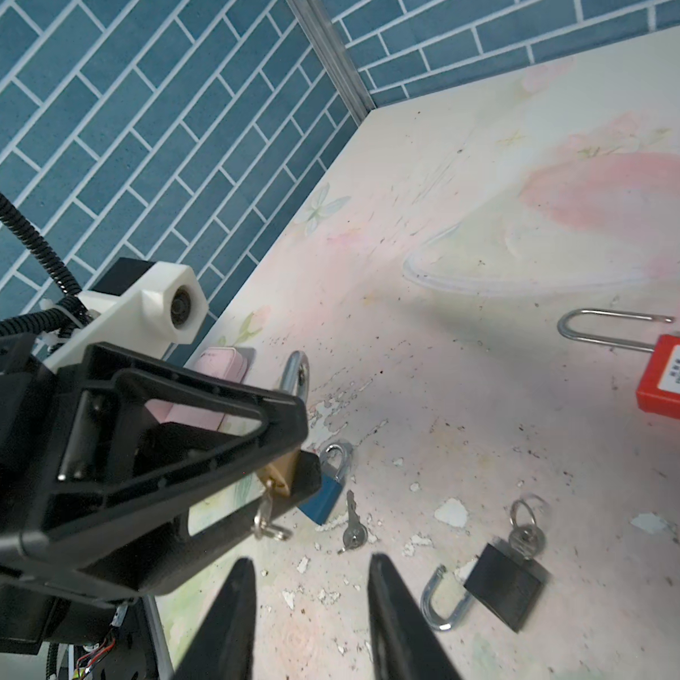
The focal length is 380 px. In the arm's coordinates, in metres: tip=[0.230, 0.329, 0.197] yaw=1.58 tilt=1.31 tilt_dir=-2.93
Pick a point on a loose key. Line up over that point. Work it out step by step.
Loose key: at (353, 525)
Spot straight below the gripper: (517, 666)
Error right in the image ≈ -0.087 m
Error up in the image ≈ 0.090 m
Image right, in the arm's axes = (cos(yaw), sin(yaw)) = (cos(1.58), sin(1.58)) = (-0.009, 1.000)
Image up, in the arm's axes = (-sin(yaw), cos(yaw)) = (-1.000, -0.009)
Move = error right · image right + error up · image up = -0.087 · (-0.009, 1.000) + 0.090 · (-1.000, -0.009) = (-0.089, -0.088) m
Goal = tip + move = (0.230, 0.329) + (-0.089, -0.088) = (0.141, 0.241) m
Distance to move = √((-0.089)² + (-0.088)²) = 0.125 m
Lined up before moving (within 0.02 m)? 0.125 ≥ 0.02, so no
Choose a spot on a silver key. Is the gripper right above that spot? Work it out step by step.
Silver key: at (263, 522)
Spot straight below the gripper: (517, 666)
Error right in the image ≈ -0.038 m
Error up in the image ≈ 0.030 m
Image right, in the arm's axes = (cos(yaw), sin(yaw)) = (cos(1.58), sin(1.58)) = (-0.009, 1.000)
Image up, in the arm's axes = (-sin(yaw), cos(yaw)) = (-1.000, -0.009)
Move = error right · image right + error up · image up = -0.038 · (-0.009, 1.000) + 0.030 · (-1.000, -0.009) = (-0.030, -0.038) m
Goal = tip + move = (0.230, 0.329) + (-0.030, -0.038) = (0.200, 0.291) m
Distance to move = √((-0.030)² + (-0.038)²) = 0.048 m
Lined up (within 0.02 m)? 0.048 ≥ 0.02, so no
